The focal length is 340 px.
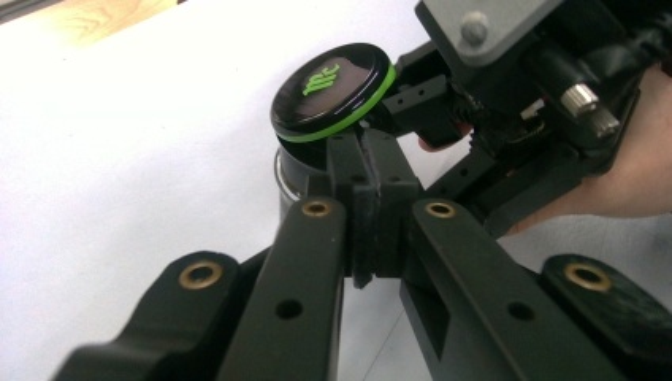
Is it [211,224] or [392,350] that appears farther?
[211,224]

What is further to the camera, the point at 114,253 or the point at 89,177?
the point at 89,177

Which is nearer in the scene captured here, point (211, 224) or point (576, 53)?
point (576, 53)

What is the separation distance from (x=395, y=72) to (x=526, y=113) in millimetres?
62

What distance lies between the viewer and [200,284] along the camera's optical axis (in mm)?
61

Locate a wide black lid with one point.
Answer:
(333, 89)

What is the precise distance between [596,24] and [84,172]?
250 millimetres

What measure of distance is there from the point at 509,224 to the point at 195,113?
0.212 metres

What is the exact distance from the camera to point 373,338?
0.582 feet

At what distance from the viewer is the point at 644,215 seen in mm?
148

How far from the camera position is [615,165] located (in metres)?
0.126

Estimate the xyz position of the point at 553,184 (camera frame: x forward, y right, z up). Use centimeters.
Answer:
(11.3, 7.3, 0.2)

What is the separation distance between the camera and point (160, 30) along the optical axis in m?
0.287

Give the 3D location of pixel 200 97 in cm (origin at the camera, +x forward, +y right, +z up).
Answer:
(25.2, -9.9, 6.8)

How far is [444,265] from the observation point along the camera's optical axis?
0.208 feet

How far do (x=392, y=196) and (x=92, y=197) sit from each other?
19.3 cm

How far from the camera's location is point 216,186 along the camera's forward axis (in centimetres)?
21.3

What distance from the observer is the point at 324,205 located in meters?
0.080
